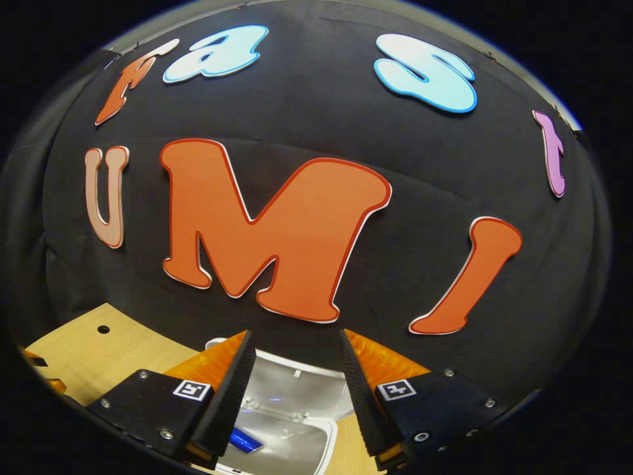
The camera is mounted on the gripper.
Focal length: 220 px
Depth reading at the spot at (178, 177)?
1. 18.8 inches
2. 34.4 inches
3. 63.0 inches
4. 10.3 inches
4.
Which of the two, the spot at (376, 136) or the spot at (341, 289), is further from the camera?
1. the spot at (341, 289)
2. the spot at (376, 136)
1.
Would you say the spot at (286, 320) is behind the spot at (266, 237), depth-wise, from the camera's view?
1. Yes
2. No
1.
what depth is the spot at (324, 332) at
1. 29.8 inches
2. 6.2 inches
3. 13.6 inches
3.
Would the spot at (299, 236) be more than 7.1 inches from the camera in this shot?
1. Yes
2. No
1.
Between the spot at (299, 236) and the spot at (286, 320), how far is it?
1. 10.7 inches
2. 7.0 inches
2.
